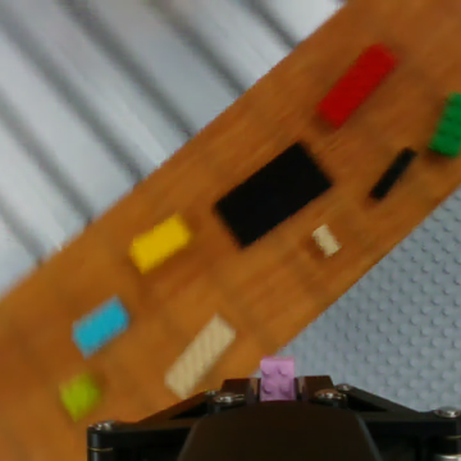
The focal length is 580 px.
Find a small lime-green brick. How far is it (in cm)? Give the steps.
Pixel: (78, 389)
Edges: (64, 405), (97, 386)
Size in pixels = sqrt((97 - 64)^2 + (405 - 386)^2) = 38 px
Physical size: about 2.1 cm
Distance from the camera = focal length * physical size / size in pixels = 580 * 2.1 / 38 = 32.1 cm
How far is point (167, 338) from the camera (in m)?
0.336
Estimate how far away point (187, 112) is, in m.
0.340
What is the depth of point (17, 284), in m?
0.351
